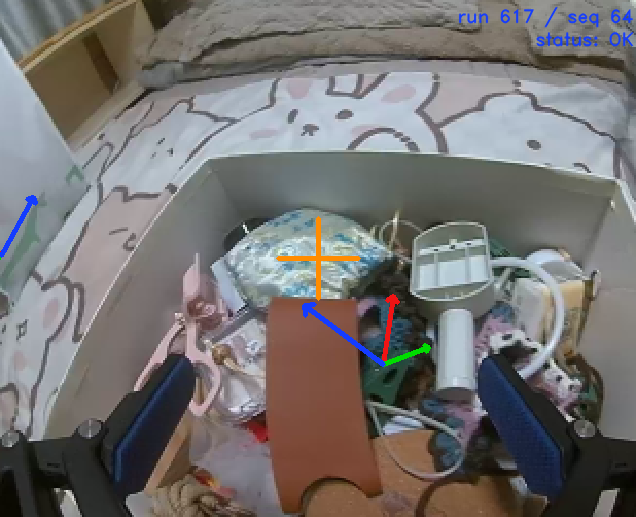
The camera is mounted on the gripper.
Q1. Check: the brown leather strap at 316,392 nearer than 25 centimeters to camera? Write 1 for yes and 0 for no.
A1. 1

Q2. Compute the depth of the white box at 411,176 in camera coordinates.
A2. 20.6 centimeters

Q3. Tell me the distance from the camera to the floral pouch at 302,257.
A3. 19.6 centimeters

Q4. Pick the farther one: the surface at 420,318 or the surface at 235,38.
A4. the surface at 235,38

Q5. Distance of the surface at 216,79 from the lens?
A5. 67.3 centimeters

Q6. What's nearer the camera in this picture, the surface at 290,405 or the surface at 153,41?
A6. the surface at 290,405

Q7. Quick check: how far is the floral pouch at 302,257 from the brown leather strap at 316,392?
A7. 8.2 centimeters

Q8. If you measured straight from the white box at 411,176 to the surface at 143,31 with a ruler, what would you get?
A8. 98.1 centimeters

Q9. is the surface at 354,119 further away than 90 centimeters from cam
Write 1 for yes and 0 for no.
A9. 0

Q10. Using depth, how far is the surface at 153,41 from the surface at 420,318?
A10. 99.0 centimeters

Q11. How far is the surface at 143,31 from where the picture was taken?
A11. 71.1 centimeters

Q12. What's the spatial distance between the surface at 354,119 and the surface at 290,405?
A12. 39.1 centimeters

